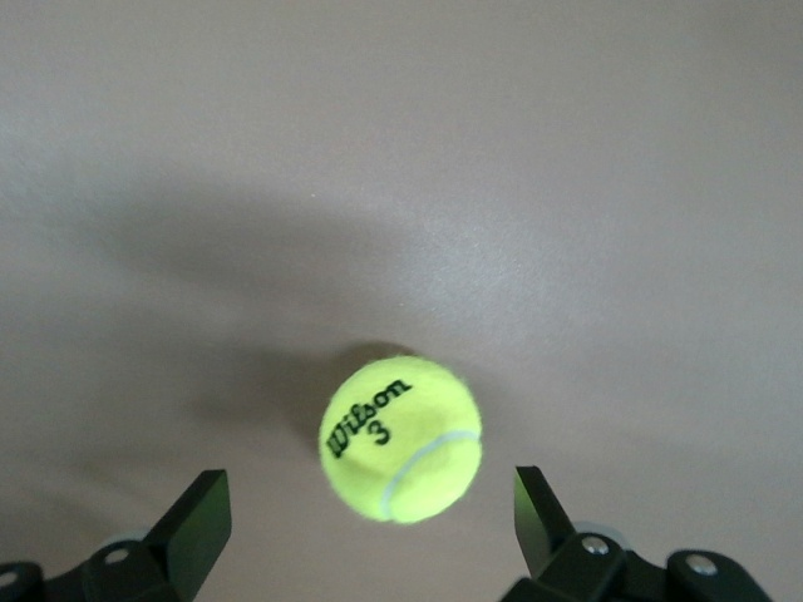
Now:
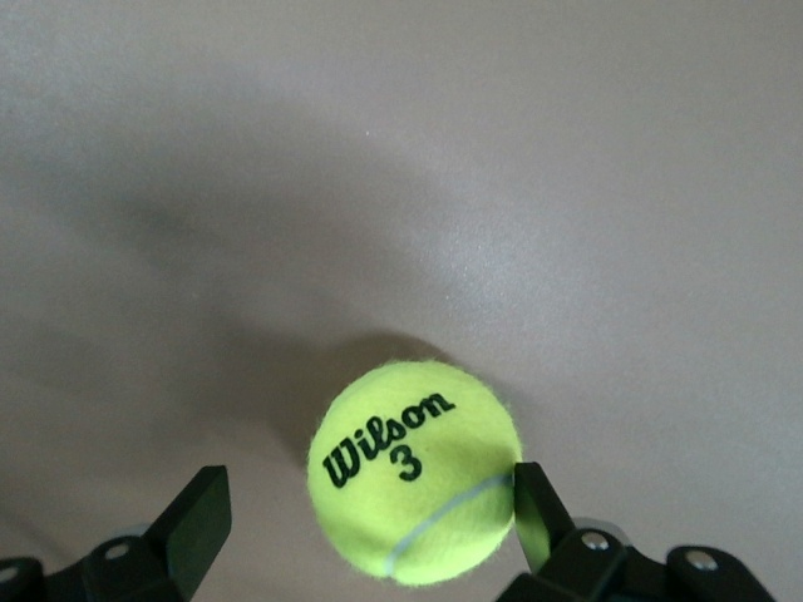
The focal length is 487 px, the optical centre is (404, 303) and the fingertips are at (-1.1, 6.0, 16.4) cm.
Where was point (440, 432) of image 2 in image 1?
[401, 407]
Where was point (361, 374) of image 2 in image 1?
[350, 375]
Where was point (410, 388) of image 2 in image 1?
[379, 379]
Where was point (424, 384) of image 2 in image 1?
[389, 374]
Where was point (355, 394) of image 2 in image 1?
[342, 390]
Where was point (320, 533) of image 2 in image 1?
[335, 496]
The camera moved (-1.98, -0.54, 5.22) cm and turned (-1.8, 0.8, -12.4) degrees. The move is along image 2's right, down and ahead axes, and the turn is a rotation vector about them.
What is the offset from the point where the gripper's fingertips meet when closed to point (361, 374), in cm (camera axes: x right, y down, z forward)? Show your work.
Match in image 1: (350, 375)
Lens distortion: small
With the camera's turn undone = (350, 375) rotated by (1.8, -0.8, 12.4) degrees = (331, 346)
Shift in x = 331 - 361 = -30 px
Pixels from centre = 331 - 404 = -73 px
Depth = (focal length * move right - pixels from centre * move ahead) / shift = (487 * (-1.98) - (-73) * 5.22) / (-30) = (-964.26 - (-381.06)) / (-30) = -583.2 / (-30) = 19.4 cm
Right of the camera = (x - centre x) * depth / focal length = (361 - 404) * 19.4 / 487 = -1.7 cm
Down from the camera = (y - centre y) * depth / focal length = (374 - 303) * 19.4 / 487 = 2.8 cm
From the fingertips = (right, down, depth) - fingertips = (-1.7, 2.8, 19.4) - (-1.1, 6.0, 16.4) = (-0.6, -3.2, 3.0) cm
Is that point where the fingertips would close? no
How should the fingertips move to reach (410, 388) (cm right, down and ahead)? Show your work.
Match in image 1: (379, 379)
Lens distortion: small
With the camera's turn undone = (379, 379) rotated by (1.8, -0.8, 12.4) degrees = (358, 356)
Shift in x = 358 - 410 = -52 px
Pixels from centre = 358 - 404 = -46 px
Depth = (focal length * move right - pixels from centre * move ahead) / shift = (487 * (-1.98) - (-46) * 5.22) / (-52) = (-964.26 - (-240.12)) / (-52) = -724.14 / (-52) = 13.9 cm
Right of the camera = (x - centre x) * depth / focal length = (410 - 404) * 13.9 / 487 = 0.2 cm
Down from the camera = (y - centre y) * depth / focal length = (388 - 303) * 13.9 / 487 = 2.4 cm
From the fingertips = (right, down, depth) - fingertips = (0.2, 2.4, 13.9) - (-1.1, 6.0, 16.4) = (1.3, -3.6, -2.5) cm
Is that point where the fingertips would close? no
